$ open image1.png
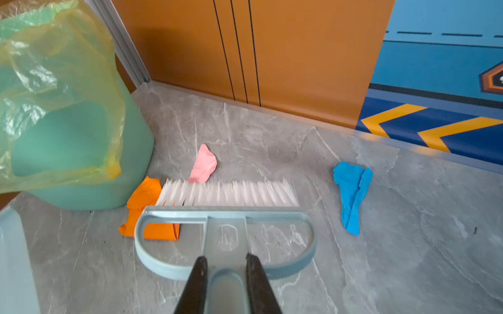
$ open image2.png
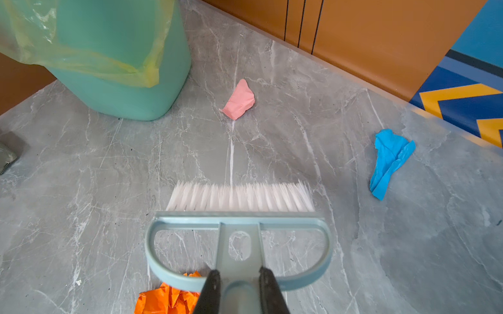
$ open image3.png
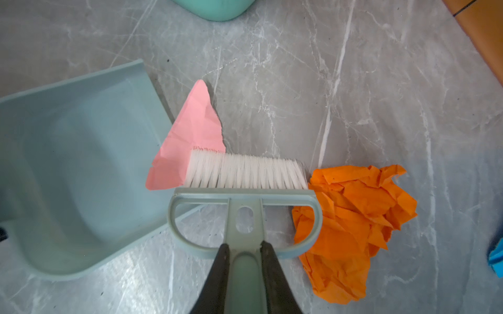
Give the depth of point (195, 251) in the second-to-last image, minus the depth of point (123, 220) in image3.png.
13.4 centimeters
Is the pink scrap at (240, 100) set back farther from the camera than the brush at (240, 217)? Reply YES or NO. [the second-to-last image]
YES
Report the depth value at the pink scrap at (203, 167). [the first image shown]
39.9 centimeters
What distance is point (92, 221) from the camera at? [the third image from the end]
36.3 centimeters
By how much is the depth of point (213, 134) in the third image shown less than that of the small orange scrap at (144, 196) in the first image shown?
18.5 centimeters
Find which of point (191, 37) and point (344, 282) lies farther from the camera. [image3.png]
point (191, 37)
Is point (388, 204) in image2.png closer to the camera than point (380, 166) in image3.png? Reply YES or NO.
NO
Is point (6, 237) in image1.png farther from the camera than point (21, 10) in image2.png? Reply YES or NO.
YES
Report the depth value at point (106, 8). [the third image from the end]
48.5 centimeters
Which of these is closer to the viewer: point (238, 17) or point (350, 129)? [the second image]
point (350, 129)
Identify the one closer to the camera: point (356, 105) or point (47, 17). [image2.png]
point (47, 17)
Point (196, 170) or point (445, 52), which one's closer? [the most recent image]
point (196, 170)
